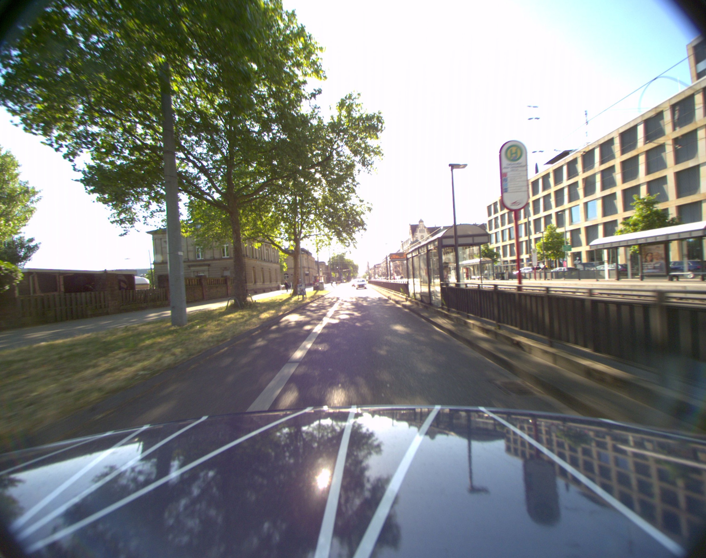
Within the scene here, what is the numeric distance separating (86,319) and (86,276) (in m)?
3.11

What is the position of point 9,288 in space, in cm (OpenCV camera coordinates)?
(-1509, 31, 1087)

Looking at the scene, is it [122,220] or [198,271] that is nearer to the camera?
[122,220]

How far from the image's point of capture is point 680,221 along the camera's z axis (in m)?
27.3

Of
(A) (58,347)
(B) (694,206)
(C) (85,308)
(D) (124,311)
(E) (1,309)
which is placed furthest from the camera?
(B) (694,206)

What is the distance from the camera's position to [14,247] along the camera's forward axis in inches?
771

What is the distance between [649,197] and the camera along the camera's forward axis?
25.2 meters

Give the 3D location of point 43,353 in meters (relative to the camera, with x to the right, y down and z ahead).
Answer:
(-8.26, 1.89, 6.58)

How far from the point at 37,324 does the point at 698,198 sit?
53.5m

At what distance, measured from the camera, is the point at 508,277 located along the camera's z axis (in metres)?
27.8

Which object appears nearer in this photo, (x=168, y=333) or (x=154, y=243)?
(x=168, y=333)

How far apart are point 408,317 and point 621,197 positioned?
42.4 meters

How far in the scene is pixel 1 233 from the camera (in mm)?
17271

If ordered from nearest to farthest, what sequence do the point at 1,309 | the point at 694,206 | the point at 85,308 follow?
the point at 1,309 < the point at 85,308 < the point at 694,206

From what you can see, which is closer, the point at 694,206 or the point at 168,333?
the point at 168,333

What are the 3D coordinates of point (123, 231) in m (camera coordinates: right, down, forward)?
(-14.04, -3.04, 15.08)

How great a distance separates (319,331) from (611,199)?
47.4 metres

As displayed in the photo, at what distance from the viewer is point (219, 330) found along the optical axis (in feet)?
28.2

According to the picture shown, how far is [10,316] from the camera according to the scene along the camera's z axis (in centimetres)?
1083

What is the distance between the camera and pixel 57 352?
6504 mm

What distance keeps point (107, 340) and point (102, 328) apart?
430cm

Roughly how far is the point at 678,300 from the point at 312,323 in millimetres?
14603

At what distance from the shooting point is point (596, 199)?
36830mm
